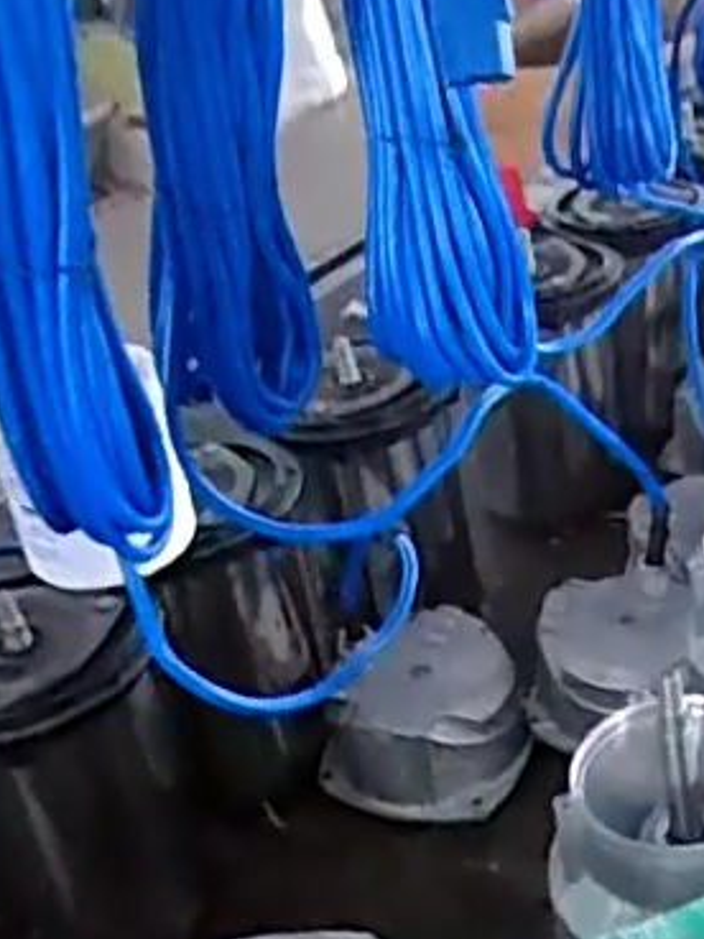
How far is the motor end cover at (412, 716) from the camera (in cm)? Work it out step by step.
Endpoints: (425, 609), (425, 826)
Physical span ≈ 13.8 cm
Apparent span = 826 − 609 = 217 px
Focal length ≈ 1450 px
Depth = focal length × physical span ÷ apparent span = 1450 × 13.8 ÷ 217 = 92.2 cm
